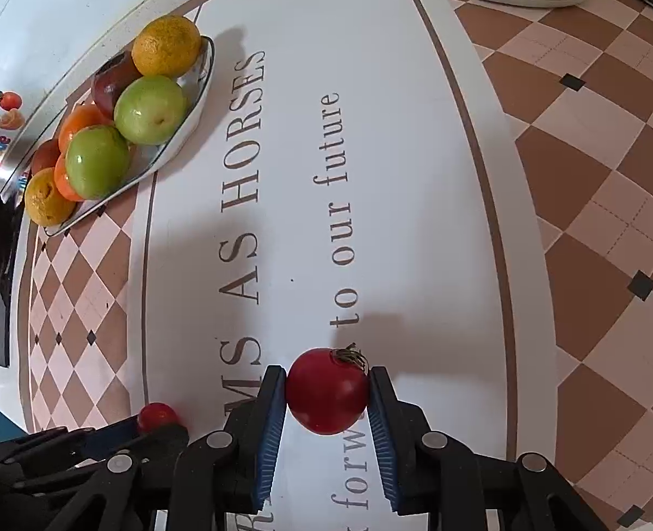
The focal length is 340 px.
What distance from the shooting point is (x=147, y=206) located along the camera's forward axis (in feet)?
0.773

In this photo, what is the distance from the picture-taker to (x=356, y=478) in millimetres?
139

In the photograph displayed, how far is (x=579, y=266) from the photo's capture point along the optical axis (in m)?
0.122

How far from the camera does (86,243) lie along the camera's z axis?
0.269 m

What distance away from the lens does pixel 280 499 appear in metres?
0.149

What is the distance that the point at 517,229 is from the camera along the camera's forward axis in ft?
0.448

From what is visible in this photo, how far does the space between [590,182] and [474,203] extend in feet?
0.216

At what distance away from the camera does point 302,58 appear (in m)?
0.208

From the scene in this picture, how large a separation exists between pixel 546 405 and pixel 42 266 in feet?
1.668

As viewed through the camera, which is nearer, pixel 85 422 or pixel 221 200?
pixel 221 200

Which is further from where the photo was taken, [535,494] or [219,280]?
[219,280]

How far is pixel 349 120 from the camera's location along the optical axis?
182mm

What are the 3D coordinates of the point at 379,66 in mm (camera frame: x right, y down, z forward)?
(33, -125, 183)

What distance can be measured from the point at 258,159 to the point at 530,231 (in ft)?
0.521

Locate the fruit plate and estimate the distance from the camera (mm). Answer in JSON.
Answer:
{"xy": [205, 78], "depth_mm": 206}

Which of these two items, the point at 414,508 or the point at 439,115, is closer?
the point at 414,508

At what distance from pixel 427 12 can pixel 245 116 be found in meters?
0.152

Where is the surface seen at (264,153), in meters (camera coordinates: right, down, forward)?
(-0.038, -0.070, 0.199)
